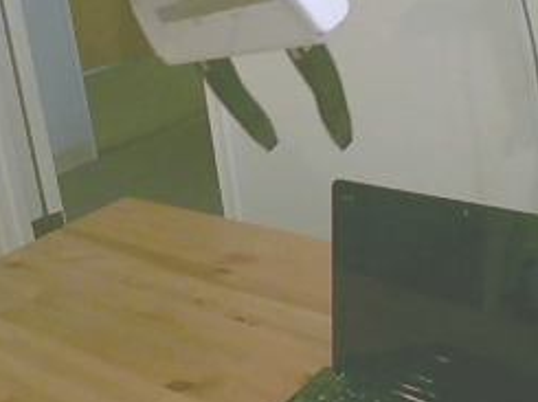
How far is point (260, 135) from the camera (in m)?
0.734
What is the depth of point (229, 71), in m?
0.714
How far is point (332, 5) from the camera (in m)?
0.595
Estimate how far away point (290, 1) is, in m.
0.595
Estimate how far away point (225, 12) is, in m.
0.648
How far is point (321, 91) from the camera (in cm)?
64.7
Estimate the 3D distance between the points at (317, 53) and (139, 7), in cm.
16.5
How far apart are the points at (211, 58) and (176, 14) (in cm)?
4.6
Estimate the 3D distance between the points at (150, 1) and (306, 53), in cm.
14.7
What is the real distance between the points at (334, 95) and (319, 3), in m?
0.095
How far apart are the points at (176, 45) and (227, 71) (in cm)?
4.7
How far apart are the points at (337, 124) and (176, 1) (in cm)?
15.8
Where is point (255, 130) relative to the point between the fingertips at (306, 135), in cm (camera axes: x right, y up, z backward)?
-4.1, 0.3, -2.2
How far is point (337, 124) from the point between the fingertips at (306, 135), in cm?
5.3
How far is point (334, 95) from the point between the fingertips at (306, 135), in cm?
6.4
